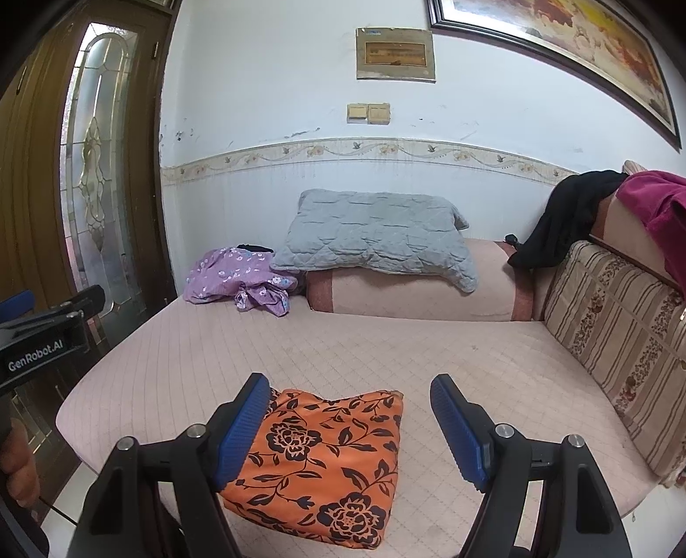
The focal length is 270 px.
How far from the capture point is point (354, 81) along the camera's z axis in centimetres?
91.0

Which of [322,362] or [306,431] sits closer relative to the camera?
[306,431]

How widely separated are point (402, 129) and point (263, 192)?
65.4cm

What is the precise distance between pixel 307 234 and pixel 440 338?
0.511 m

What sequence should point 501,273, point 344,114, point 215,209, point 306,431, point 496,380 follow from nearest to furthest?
1. point 306,431
2. point 496,380
3. point 501,273
4. point 344,114
5. point 215,209

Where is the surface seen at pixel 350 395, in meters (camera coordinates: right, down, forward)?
(0.015, 0.235, 0.508)

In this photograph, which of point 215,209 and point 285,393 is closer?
point 285,393

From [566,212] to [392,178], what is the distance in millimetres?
687

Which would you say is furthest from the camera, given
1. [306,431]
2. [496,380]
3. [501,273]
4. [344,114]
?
[344,114]

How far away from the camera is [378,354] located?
0.643 meters

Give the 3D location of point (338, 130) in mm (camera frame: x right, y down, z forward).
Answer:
(-22, -618, 996)

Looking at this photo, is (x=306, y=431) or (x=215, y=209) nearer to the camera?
(x=306, y=431)

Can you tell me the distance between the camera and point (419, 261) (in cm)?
77.1

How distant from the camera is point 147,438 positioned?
0.339m

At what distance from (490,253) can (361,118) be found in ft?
2.389

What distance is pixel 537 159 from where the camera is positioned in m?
0.868

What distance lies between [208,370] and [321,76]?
1169 mm

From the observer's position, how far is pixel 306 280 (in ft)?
3.156

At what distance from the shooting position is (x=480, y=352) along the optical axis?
0.633 m

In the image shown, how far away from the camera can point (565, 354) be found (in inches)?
22.69

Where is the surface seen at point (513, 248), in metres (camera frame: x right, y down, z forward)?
(0.684, -0.139, 0.932)

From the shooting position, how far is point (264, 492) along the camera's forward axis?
245 millimetres

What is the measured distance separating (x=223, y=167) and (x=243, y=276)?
0.652 meters
